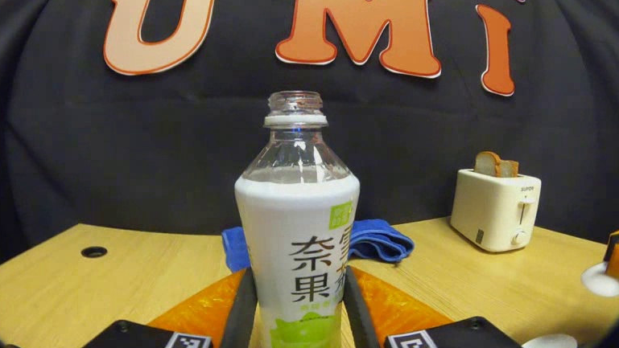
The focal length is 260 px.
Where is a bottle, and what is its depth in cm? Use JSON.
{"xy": [299, 188], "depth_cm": 9.7}
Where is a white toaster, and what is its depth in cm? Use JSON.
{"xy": [495, 200], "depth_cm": 37.1}
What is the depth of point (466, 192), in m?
0.478
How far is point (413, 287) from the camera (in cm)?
30.8
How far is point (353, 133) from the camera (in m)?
0.505
